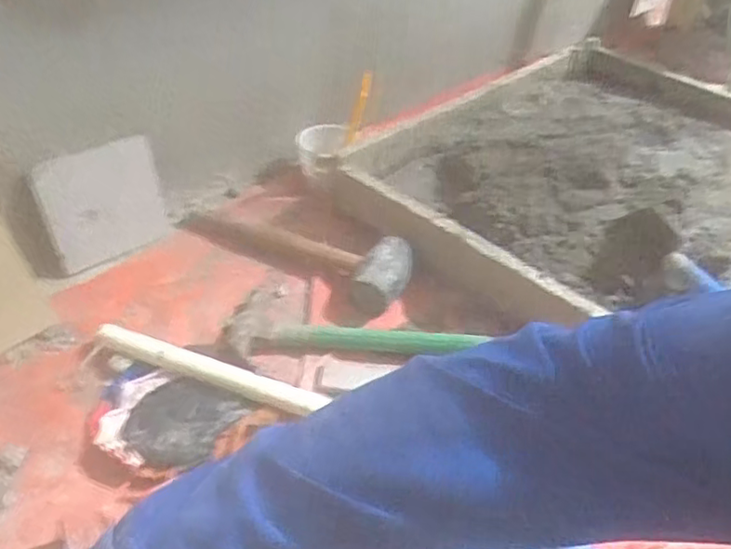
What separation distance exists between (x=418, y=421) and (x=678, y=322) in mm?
129

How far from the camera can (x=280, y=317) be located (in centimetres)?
75.4

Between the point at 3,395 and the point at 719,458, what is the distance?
662 mm

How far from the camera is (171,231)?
908mm

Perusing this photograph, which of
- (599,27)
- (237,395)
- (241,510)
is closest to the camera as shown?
(241,510)

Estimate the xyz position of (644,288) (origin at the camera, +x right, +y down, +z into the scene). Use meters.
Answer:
(0.339, 0.018, 0.761)

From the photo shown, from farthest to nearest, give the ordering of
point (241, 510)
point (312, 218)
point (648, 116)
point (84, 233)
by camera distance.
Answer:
1. point (648, 116)
2. point (312, 218)
3. point (84, 233)
4. point (241, 510)

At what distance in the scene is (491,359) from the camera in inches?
12.50

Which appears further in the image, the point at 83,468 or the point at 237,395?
the point at 237,395

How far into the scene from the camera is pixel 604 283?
0.772 m

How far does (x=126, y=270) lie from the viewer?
0.809m

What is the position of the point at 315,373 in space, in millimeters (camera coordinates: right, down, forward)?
(-56, 112, 708)

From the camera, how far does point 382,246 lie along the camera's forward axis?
787 millimetres

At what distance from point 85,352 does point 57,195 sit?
19.7cm

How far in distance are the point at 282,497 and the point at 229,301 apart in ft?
1.735

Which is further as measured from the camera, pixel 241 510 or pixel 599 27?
pixel 599 27

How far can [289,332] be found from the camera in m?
0.733

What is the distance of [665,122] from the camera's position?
1.066 m

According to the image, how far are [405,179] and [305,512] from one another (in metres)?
0.717

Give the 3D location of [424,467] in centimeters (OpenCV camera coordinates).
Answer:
(2.8, 9.2, 29.7)

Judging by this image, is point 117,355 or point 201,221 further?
point 201,221

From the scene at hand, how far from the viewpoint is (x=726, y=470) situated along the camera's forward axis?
0.256m

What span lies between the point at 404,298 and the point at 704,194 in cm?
53.2
